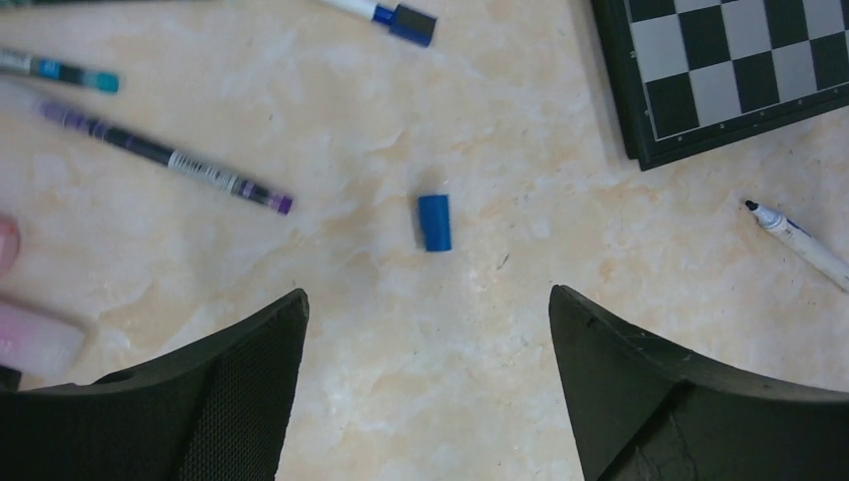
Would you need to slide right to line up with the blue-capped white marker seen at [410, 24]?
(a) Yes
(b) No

b

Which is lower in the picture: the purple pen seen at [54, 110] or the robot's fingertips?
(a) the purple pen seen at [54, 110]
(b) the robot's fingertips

b

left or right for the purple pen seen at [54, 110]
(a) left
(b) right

a

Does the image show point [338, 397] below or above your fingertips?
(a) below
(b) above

a

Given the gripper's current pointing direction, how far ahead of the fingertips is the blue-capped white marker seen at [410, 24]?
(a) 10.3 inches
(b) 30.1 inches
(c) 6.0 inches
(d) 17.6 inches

c

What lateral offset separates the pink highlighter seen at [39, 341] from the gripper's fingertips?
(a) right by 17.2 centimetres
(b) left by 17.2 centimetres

b

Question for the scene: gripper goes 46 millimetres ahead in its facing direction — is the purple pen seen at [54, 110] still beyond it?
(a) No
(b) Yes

b

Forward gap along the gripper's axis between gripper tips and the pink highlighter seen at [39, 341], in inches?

0.2 inches

